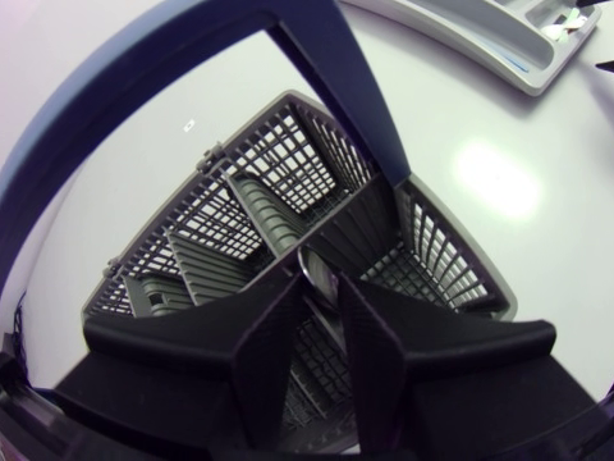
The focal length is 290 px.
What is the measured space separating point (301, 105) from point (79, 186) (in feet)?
1.914

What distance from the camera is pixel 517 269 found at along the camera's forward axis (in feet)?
0.568

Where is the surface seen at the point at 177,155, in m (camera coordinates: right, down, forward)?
(-0.174, -0.097, 0.351)

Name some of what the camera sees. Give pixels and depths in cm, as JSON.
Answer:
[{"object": "blue handle", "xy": [352, 90], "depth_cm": 5.5}]

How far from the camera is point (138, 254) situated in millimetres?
169

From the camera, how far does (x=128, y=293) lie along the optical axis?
15.5cm

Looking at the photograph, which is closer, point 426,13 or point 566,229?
point 566,229

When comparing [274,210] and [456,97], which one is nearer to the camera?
[274,210]

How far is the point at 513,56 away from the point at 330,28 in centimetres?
31.5

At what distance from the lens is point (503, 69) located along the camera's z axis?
0.187 m

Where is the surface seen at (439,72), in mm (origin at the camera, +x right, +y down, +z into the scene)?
(135, -160, 243)

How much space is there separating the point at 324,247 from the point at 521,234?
16.2 cm

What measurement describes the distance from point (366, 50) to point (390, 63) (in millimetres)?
40

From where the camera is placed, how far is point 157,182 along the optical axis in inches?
13.79

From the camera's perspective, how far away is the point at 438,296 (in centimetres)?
18.4

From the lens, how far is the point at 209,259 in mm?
179

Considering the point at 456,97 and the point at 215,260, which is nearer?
the point at 215,260

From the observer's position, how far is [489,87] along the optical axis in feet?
0.713
